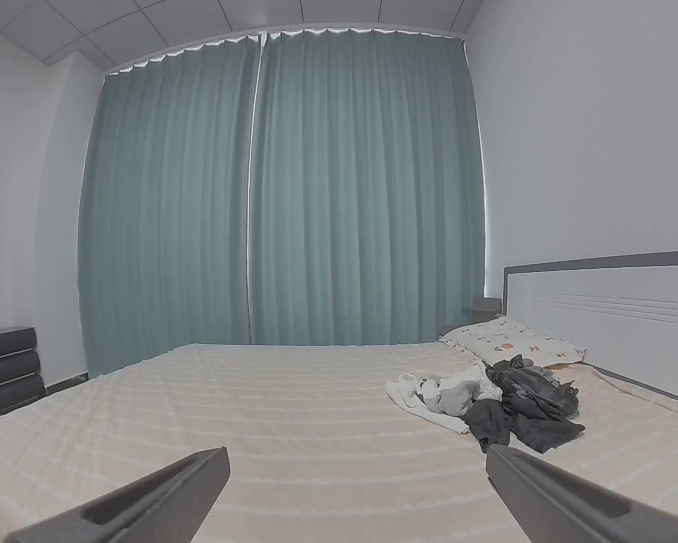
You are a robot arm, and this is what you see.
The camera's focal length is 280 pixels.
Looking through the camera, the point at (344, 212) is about 6.4ft away.
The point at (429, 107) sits 6.6ft from the camera.
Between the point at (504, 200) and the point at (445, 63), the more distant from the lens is the point at (445, 63).
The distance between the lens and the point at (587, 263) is 3.0ft.
